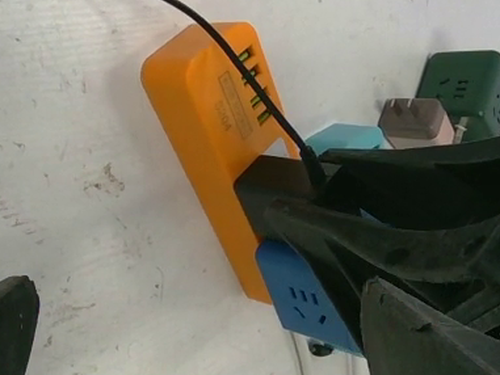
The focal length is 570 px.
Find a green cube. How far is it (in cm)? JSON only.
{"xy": [467, 79], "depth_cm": 43.4}
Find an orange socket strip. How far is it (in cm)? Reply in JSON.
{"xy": [217, 123], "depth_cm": 25.5}
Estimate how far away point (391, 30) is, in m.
0.42
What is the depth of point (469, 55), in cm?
44.1
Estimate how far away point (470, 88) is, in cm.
43.0
